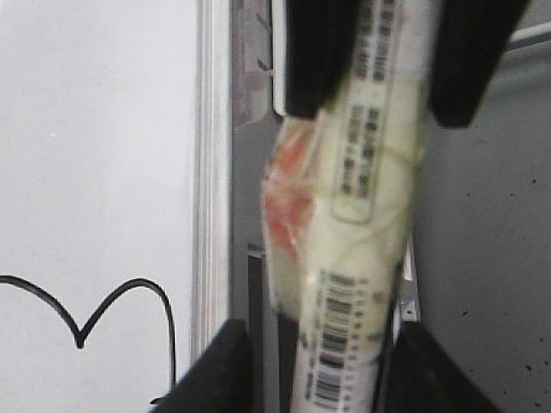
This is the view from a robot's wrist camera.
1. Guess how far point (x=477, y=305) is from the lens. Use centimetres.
Approx. 104 centimetres.
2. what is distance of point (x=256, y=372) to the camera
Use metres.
Approx. 0.38 metres.
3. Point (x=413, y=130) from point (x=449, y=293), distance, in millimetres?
Approx. 1041 millimetres.
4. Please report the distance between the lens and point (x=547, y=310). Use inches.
Approx. 39 inches.
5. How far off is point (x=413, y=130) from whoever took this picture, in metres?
Approx. 0.08 metres.
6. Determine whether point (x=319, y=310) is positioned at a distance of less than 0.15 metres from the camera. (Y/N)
Y.
